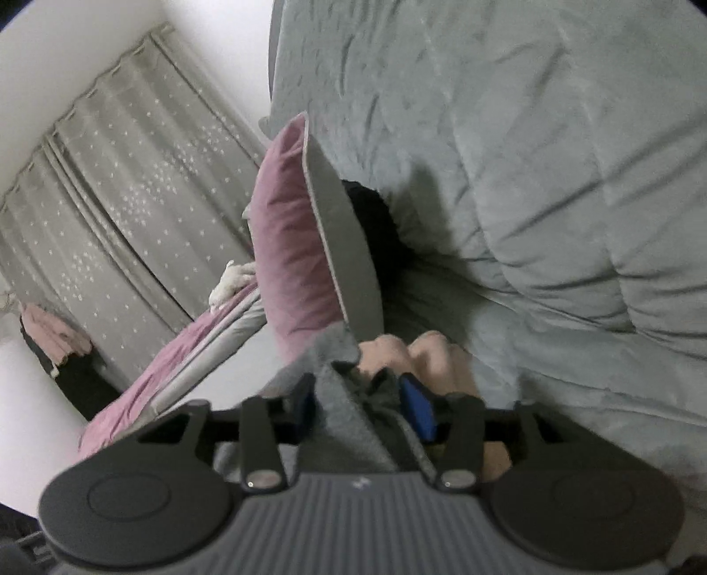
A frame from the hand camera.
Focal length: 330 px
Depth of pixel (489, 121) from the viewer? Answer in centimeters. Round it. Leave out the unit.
21
